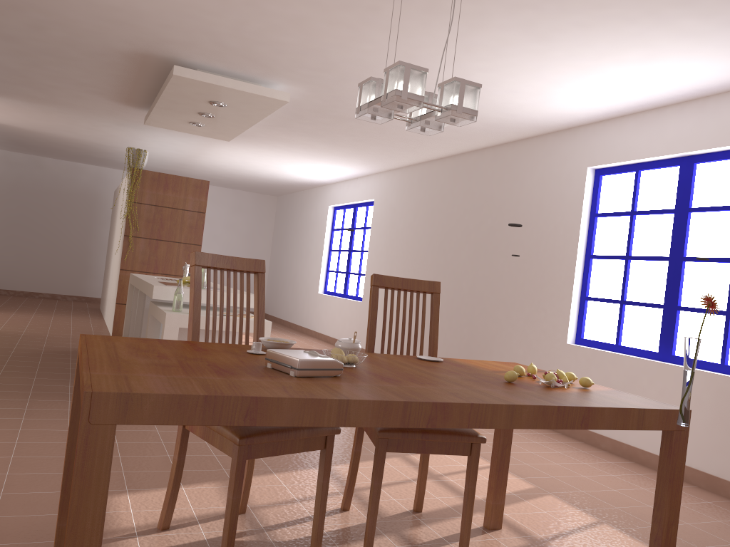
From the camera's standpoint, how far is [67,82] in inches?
229

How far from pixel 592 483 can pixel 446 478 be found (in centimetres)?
92

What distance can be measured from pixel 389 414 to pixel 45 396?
3460mm

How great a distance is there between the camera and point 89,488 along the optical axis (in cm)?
129

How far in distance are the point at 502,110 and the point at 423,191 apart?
2528 mm

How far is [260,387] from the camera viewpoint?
1.55m

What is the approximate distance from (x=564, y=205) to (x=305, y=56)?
8.09ft

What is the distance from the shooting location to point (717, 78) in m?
3.84

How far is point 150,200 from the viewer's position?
7.48m

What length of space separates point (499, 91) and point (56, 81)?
403 cm

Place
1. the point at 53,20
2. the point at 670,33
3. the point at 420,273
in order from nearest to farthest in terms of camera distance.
the point at 670,33
the point at 53,20
the point at 420,273

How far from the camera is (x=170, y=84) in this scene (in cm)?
493

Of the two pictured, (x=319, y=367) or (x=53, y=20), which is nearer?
(x=319, y=367)

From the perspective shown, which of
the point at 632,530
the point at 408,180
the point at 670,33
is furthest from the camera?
the point at 408,180

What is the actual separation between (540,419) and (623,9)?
7.55ft

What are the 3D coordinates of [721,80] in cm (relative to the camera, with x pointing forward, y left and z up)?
(387, -218, 118)

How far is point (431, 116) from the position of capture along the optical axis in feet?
6.91

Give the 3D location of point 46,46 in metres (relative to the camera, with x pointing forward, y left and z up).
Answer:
(4.80, 2.42, 1.73)

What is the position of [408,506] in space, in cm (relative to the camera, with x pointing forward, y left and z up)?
(296, -21, -109)

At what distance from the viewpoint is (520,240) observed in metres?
5.76

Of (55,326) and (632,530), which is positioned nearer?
(632,530)

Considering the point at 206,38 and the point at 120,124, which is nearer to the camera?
the point at 206,38

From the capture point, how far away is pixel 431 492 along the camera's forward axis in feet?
10.5
